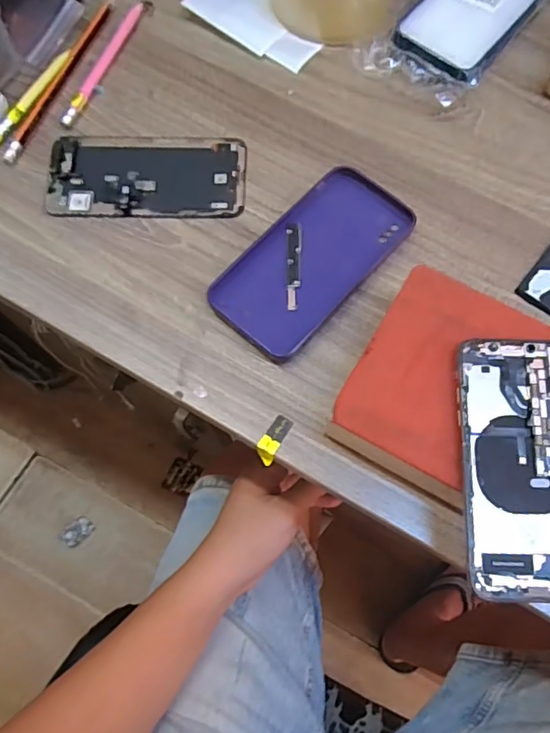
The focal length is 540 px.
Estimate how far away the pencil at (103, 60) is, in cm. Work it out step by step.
Opposite edges: (143, 2), (63, 128)
True span across the view ≈ 11.4 cm
Apparent span = √((143 − 63)² + (128 − 2)²) = 149 px
Distance from the camera = focal length × true span / apparent span = 540 × 11.4 / 149 = 41.3 cm
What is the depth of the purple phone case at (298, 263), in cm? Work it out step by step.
Opposite edges: (377, 184), (236, 333)
True span across the view ≈ 13.9 cm
Apparent span = √((377 − 236)² + (333 − 184)²) = 205 px
Distance from the camera = focal length × true span / apparent span = 540 × 13.9 / 205 = 36.6 cm
